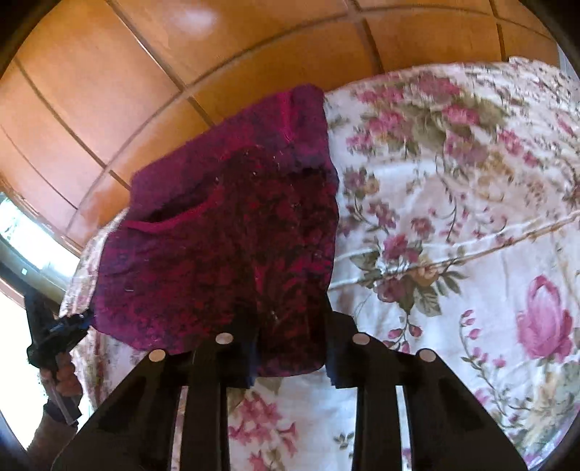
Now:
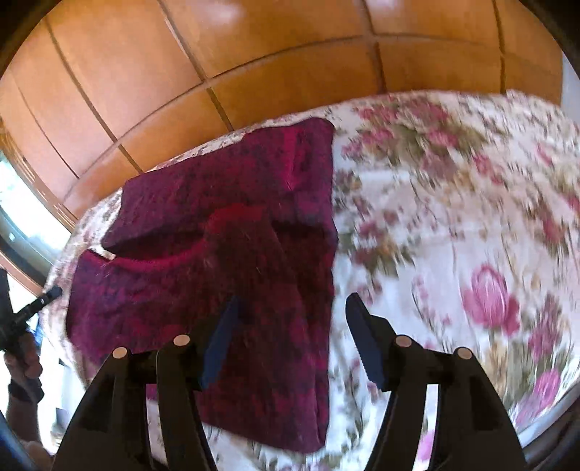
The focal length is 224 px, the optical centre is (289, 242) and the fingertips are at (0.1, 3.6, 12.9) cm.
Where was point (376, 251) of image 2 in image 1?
[411, 279]
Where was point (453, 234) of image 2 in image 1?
[501, 242]
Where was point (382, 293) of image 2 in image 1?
[422, 337]
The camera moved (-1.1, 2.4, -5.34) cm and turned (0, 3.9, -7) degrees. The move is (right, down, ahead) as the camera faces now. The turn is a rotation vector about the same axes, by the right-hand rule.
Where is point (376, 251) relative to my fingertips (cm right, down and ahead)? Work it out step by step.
In image 1: (411, 279)
Lens distortion: too large to triangulate
Depth by eye ~ 18.4 cm
Right of the camera ~ 7.6 cm
Down from the camera ~ 0.8 cm
Offset = (right, down, depth) - fingertips = (7.6, 0.8, 18.4) - (0.1, 3.6, 12.9) = (7.5, -2.8, 5.5) cm
Is that point where the fingertips would close? no
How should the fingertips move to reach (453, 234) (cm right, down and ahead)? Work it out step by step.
In image 1: (501, 242)
Lens distortion: too large to triangulate
Depth by eye ~ 16.8 cm
Right of the camera ~ 15.3 cm
Down from the camera ~ -0.7 cm
Offset = (right, down, depth) - fingertips = (15.3, -0.7, 16.8) - (0.1, 3.6, 12.9) = (15.2, -4.3, 3.9) cm
Is that point where the fingertips would close? no
